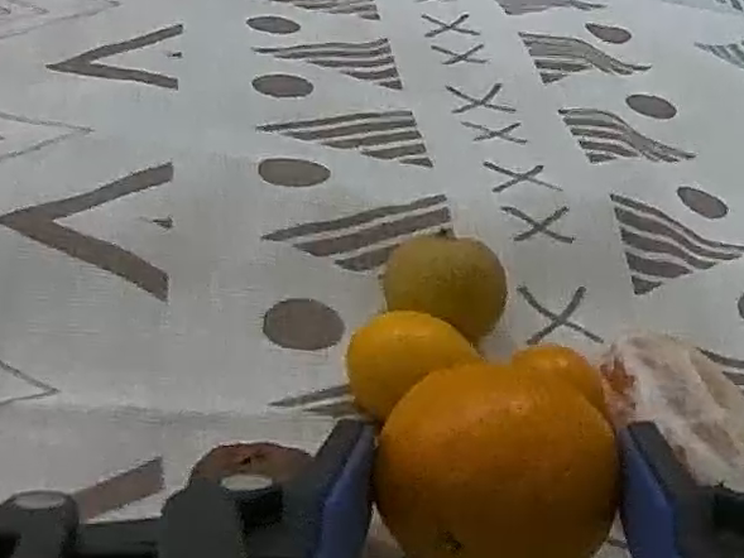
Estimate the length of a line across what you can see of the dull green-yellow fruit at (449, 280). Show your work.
Real size: about 2.8 cm
Edges: (389, 258), (505, 302)
Size in the image = sqrt((505 - 389)^2 + (302 - 258)^2) = 124 px
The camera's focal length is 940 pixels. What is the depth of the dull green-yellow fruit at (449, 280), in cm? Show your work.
Depth = focal length * real size / size in the image = 940 * 2.8 / 124 = 21.2 cm
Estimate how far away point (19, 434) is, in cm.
16.7
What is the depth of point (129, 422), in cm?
17.7
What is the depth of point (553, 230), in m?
0.25
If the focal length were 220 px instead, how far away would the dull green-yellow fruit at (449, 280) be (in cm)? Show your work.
Depth = focal length * real size / size in the image = 220 * 2.8 / 124 = 5.0 cm
